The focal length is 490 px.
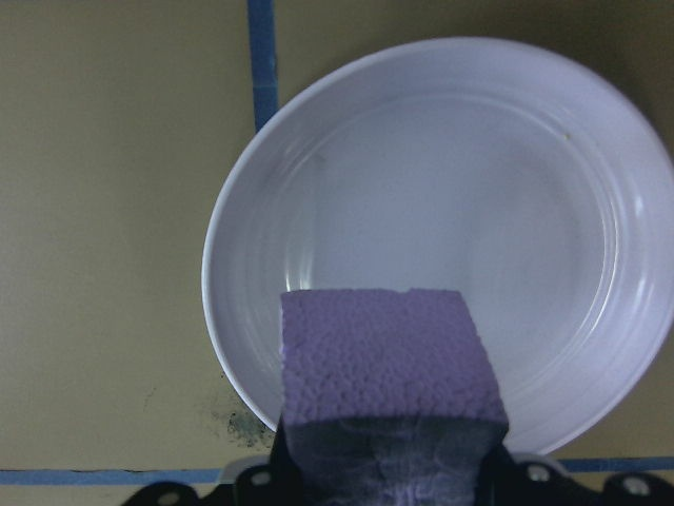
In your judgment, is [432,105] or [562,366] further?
[562,366]

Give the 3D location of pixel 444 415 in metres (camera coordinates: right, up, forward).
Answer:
(0.024, -0.039, 0.113)

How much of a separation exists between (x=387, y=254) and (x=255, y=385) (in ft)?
0.274

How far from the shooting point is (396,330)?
0.447 ft

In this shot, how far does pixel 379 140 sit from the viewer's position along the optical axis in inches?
7.85

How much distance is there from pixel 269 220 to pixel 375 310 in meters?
0.079

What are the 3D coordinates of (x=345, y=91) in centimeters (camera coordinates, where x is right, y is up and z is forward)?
(0.1, 5.8, 17.8)

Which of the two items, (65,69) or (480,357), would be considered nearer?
(480,357)

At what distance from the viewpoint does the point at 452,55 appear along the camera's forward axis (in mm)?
173

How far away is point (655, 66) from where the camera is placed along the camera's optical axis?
0.195 m

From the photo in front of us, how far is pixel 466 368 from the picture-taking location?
12.6 centimetres

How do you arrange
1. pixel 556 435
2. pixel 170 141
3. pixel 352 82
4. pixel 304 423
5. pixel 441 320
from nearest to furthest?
pixel 304 423
pixel 441 320
pixel 352 82
pixel 170 141
pixel 556 435

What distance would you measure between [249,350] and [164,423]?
0.258 feet

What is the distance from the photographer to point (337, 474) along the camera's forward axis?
0.387 ft

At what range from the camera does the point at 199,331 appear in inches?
9.27

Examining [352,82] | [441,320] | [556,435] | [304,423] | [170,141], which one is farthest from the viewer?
[556,435]

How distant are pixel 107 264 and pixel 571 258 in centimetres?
21.0

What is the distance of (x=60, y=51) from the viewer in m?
0.189

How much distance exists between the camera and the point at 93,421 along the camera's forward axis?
0.833 feet

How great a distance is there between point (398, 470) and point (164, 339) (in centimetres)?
15.5

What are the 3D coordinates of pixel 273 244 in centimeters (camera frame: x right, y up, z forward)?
(-3.0, 0.3, 21.0)

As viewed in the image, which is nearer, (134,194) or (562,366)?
(134,194)

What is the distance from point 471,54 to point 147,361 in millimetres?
201
